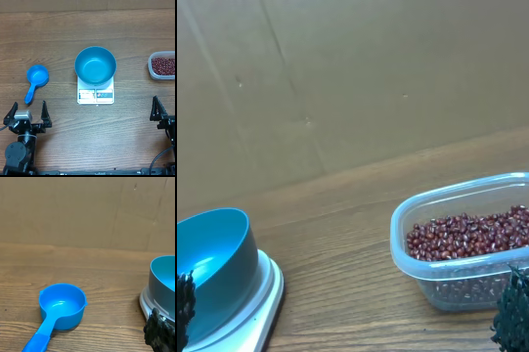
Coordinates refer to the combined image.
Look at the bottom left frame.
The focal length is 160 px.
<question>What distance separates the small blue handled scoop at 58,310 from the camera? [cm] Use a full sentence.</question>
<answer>Along the camera's viewing axis, the small blue handled scoop at 58,310 is 31.6cm out.</answer>
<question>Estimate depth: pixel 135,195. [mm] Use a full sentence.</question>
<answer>From the viewpoint of this photo, pixel 135,195 is 553mm away.</answer>
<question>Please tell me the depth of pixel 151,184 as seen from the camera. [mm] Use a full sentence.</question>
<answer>Pixel 151,184 appears at a camera distance of 540mm.</answer>
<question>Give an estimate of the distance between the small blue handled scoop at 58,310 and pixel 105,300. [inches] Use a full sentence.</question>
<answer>A string stretched from the small blue handled scoop at 58,310 to pixel 105,300 would measure 4.5in.</answer>
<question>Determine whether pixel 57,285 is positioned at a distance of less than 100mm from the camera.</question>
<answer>No</answer>
